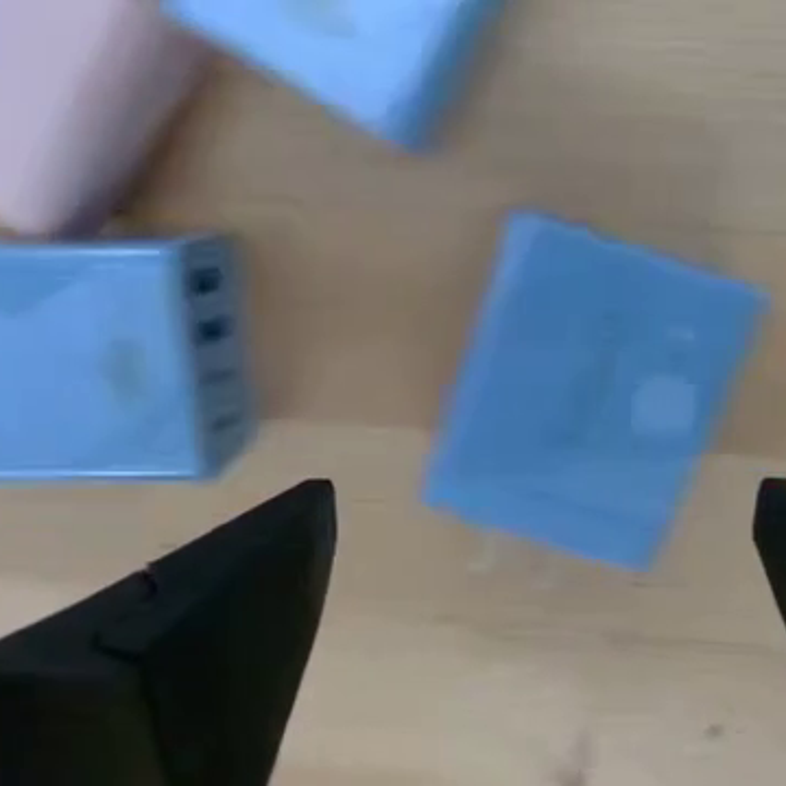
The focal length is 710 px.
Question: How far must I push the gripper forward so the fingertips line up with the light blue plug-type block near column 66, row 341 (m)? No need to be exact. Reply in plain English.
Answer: The fingertips would come level with the light blue plug-type block near column 66, row 341 after a forward move of 0.02 metres.

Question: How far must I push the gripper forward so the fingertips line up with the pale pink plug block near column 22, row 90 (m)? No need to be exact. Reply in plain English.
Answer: The fingertips would come level with the pale pink plug block near column 22, row 90 after a forward move of 0.03 metres.

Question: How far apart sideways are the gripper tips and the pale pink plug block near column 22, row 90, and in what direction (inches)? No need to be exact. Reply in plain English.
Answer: The lateral move that lines the hand up with the pale pink plug block near column 22, row 90 is 3 inches to the left.

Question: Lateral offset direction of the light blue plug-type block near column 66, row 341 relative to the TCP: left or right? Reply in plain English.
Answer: Relative to the gripper, the light blue plug-type block near column 66, row 341 is on the left.

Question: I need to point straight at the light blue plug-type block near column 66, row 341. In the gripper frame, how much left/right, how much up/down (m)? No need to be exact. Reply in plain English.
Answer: The sideways and vertical offset from the gripper's axis to the light blue plug-type block near column 66, row 341 is 0.08 metres to the left and 0.02 metres up.

